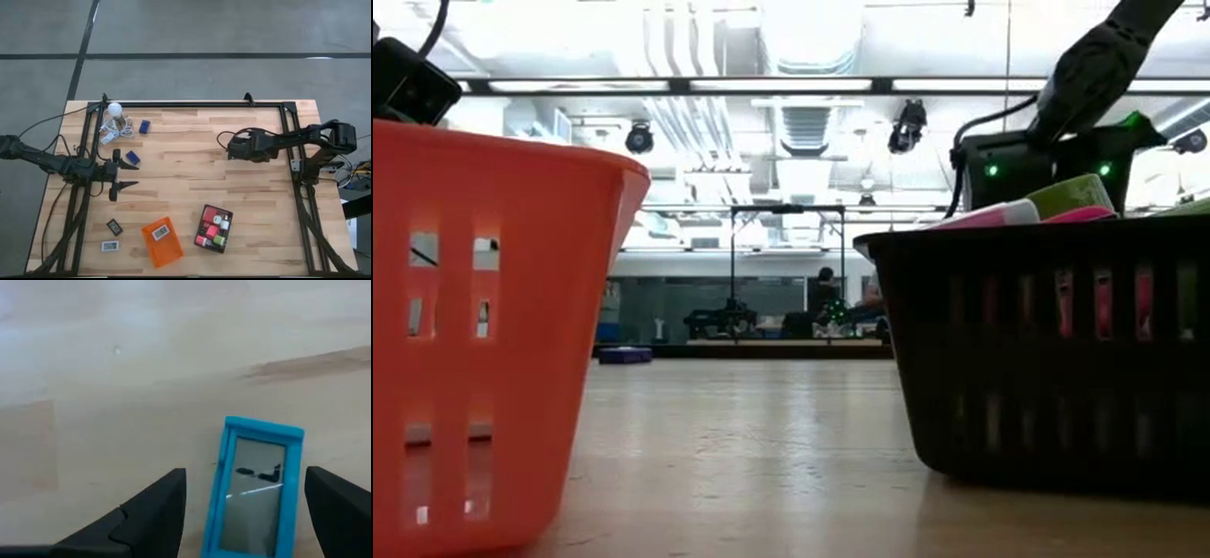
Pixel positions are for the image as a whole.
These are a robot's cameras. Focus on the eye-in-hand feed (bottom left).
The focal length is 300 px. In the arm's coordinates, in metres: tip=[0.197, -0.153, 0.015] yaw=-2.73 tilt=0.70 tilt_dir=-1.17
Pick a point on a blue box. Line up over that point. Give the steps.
Blue box: pixel (253, 498)
Going straight down, the gripper lands at: (248, 497)
Offset right in the picture ≈ 0.002 m
Offset up in the picture ≈ 0.000 m
Picture right, in the arm's axes = (cos(yaw), sin(yaw)) = (cos(-2.73), sin(-2.73)) = (-0.916, -0.400)
Picture up, in the arm's axes = (-sin(yaw), cos(yaw)) = (0.400, -0.916)
Move = offset right × picture right + offset up × picture up = 0.002 × (-0.916, -0.400) + 0.000 × (0.400, -0.916) = (-0.002, -0.001) m
Goal = tip + move = (0.197, -0.153) + (-0.002, -0.001) = (0.195, -0.154) m
Length of the move = √((-0.002)² + (-0.001)²) = 0.002 m
Lined up before the move (within 0.02 m)? 0.002 < 0.02, so yes
